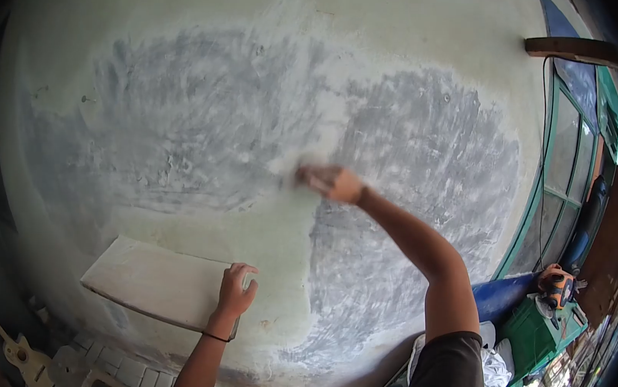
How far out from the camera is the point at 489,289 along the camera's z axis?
72.5 cm

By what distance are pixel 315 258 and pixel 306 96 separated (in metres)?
0.409

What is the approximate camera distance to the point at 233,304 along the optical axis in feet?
1.404

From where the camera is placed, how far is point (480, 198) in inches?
22.02

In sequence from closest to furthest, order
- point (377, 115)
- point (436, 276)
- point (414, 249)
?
point (436, 276)
point (414, 249)
point (377, 115)

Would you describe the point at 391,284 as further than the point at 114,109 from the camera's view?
Yes

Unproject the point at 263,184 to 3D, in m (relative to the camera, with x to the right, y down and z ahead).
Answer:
(-0.105, -0.020, 0.535)

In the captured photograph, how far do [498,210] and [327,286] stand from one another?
2.011 feet

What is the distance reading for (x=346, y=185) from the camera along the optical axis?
0.475m

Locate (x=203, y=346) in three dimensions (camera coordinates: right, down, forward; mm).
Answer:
(-192, 287, 339)

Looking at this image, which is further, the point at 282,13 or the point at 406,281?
the point at 406,281

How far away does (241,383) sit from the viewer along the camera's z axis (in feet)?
3.141

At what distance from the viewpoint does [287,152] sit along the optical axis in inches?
19.91

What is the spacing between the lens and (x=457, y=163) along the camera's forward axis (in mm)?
521

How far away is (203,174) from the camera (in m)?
0.520

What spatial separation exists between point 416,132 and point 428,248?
276mm

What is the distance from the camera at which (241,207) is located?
0.556 m

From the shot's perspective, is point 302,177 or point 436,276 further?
point 302,177

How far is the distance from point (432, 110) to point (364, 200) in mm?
272

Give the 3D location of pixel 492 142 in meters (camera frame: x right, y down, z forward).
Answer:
(0.516, -0.142, 0.498)

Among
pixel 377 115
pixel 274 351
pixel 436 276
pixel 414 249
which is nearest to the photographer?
pixel 436 276

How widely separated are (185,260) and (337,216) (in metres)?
0.451

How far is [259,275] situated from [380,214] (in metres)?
0.404
